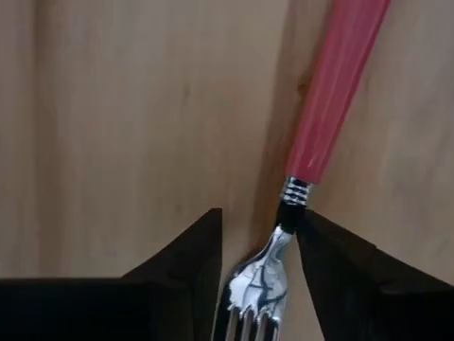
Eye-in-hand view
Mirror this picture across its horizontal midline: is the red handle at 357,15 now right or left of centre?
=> right
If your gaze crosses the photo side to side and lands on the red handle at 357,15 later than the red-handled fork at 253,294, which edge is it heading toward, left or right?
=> right
